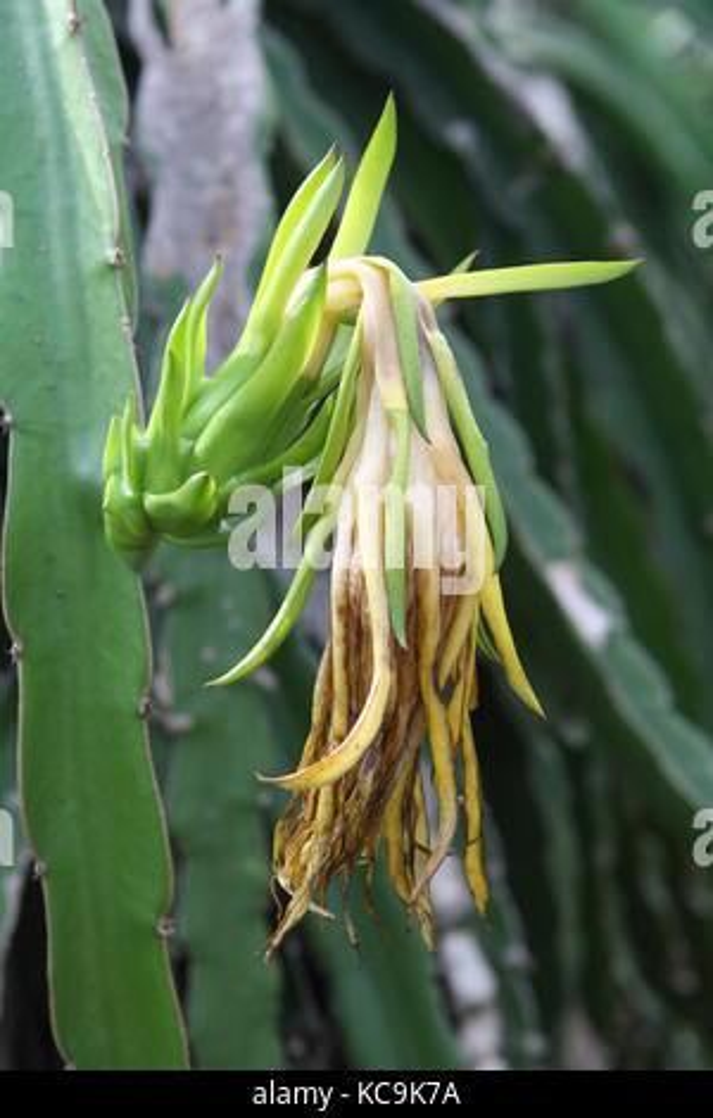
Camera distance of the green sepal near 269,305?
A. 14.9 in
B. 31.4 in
B. 31.4 in
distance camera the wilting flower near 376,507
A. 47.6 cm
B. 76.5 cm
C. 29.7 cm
B. 76.5 cm
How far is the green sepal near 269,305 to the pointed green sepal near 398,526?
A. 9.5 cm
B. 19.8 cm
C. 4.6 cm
A. 9.5 cm
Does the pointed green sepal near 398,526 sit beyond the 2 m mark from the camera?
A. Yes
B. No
B. No
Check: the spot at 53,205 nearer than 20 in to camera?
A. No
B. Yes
A. No
